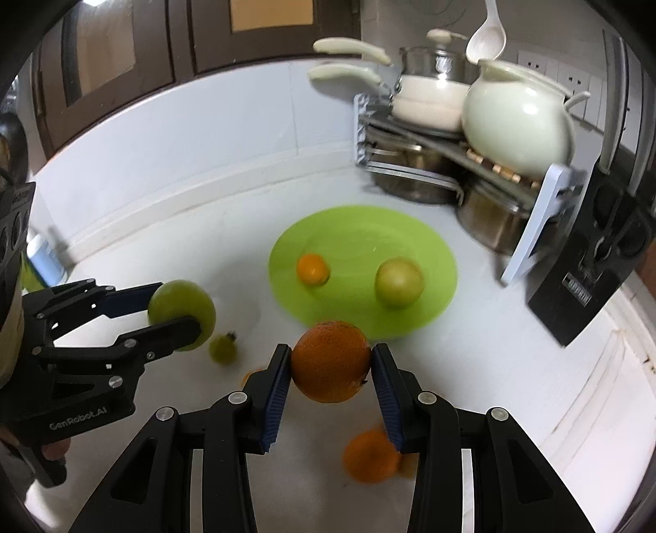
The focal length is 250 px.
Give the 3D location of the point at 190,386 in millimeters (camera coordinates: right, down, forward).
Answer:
(-137, 102, 204)

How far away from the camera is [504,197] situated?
10.15 inches

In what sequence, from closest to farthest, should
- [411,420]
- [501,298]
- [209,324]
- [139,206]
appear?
[411,420] → [209,324] → [501,298] → [139,206]

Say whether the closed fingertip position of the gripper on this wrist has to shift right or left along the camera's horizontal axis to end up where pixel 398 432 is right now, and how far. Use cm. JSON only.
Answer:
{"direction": "right", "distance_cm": 2.0}

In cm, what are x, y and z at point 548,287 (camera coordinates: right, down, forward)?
(25.2, 0.6, 21.4)

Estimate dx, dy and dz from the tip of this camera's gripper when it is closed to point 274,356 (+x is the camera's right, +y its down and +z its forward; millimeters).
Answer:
(-26, -4, -23)

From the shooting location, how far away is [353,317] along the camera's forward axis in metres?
0.244

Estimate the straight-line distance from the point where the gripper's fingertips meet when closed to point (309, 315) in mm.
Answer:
113

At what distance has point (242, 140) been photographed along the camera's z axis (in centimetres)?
40.5

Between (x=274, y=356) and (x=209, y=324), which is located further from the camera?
(x=209, y=324)

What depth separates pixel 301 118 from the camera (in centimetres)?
41.9

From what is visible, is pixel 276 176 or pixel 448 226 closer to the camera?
pixel 448 226

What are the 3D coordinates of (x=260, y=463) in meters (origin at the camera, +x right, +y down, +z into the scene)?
(-0.057, 0.146, 0.160)

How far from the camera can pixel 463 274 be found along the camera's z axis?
0.293 metres

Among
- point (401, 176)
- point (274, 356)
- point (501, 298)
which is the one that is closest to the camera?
point (274, 356)

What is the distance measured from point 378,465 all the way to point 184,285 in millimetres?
172

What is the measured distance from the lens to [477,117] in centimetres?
20.5

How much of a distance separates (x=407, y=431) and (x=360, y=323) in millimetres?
171

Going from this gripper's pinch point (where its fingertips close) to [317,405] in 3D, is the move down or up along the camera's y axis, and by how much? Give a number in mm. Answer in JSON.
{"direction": "down", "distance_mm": 68}

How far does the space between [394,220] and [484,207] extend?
0.134 metres

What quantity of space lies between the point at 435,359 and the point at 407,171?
0.901 ft

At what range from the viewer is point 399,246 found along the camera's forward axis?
0.323m

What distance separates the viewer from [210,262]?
1.067ft

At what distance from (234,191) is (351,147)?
0.263m

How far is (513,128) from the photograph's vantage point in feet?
0.570

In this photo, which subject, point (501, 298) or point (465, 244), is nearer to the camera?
point (501, 298)

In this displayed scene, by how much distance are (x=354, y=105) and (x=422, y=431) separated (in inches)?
20.40
